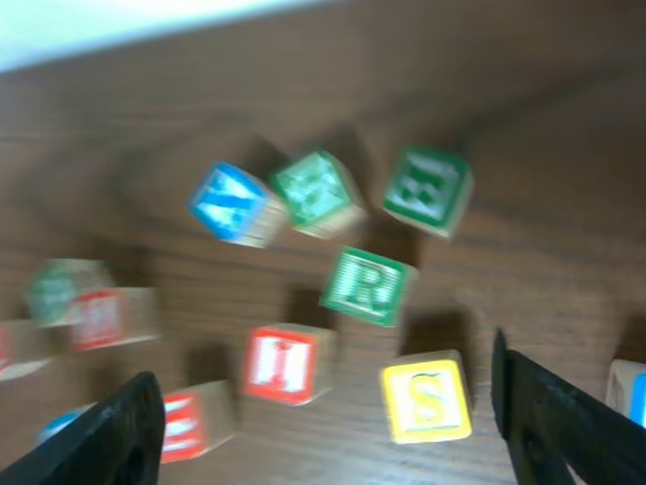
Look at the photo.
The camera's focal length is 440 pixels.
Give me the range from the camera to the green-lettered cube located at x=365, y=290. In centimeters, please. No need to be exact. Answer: Roughly 19 cm.
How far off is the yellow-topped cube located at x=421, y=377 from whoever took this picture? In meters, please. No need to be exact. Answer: Roughly 0.18 m.
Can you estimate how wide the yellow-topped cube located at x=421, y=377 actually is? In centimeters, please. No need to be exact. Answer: Roughly 3 cm.
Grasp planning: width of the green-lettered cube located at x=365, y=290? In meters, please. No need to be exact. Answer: Roughly 0.03 m.
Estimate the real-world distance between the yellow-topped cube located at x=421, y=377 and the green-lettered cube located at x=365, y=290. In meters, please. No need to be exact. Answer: Roughly 0.04 m.
